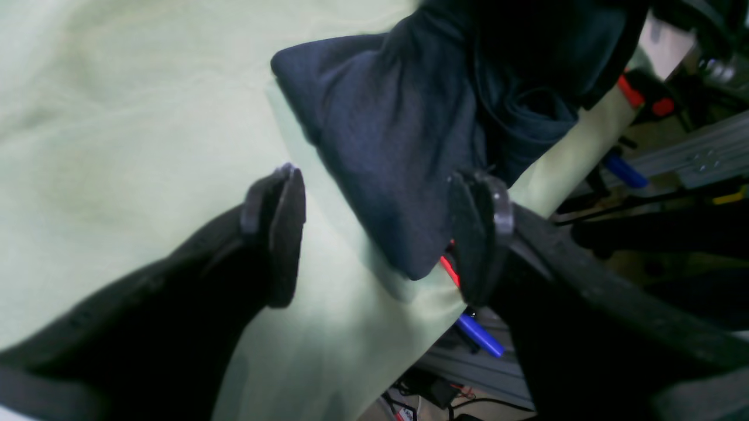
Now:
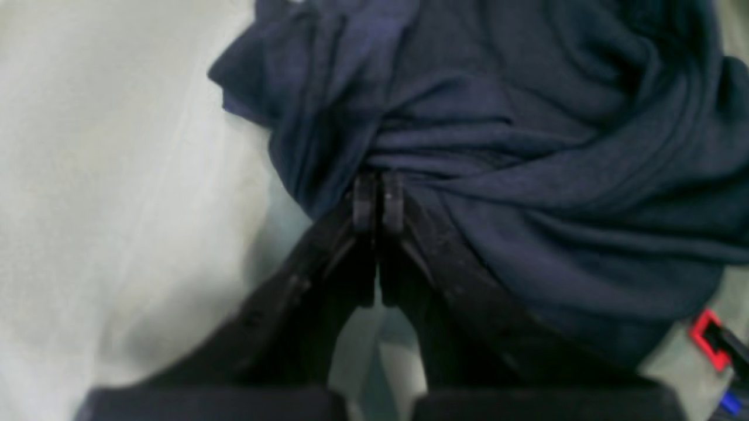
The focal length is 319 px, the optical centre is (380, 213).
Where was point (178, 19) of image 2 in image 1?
out of view
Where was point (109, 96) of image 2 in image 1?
out of view
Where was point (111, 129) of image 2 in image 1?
out of view
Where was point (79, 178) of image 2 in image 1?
out of view
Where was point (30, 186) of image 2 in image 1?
out of view
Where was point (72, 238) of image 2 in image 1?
out of view
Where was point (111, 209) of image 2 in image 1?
out of view
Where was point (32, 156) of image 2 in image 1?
out of view
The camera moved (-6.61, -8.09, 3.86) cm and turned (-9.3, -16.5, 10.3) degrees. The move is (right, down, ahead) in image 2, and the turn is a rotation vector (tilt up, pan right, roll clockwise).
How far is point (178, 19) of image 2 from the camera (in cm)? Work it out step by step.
In image 1: out of view, so can't triangulate
Depth ≈ 16.1 cm
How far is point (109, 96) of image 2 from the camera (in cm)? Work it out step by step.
In image 1: out of view, so can't triangulate
Depth ≈ 15.2 cm
